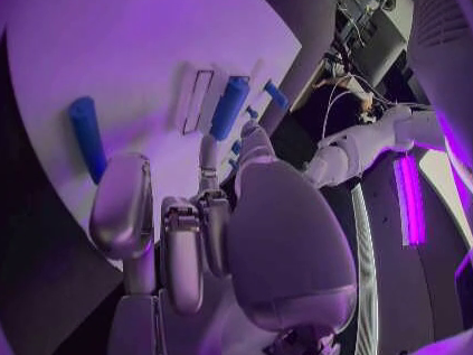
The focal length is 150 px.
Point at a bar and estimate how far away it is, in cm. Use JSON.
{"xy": [228, 108], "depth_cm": 14.2}
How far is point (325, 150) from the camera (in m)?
0.343
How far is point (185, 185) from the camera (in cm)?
24.5
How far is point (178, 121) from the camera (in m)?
0.133
